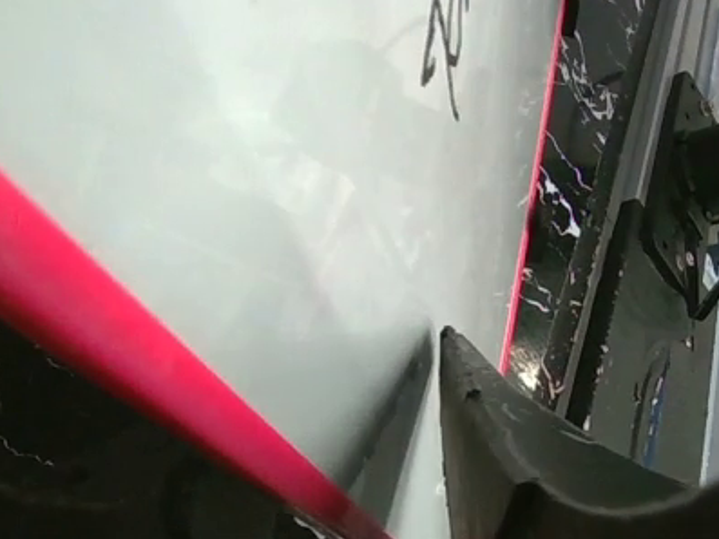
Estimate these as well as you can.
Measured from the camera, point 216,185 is 2.4 inches away.
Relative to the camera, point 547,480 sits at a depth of 2.9 inches.
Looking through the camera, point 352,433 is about 4.1 inches away.
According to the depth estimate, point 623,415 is 15.2 inches from the camera.
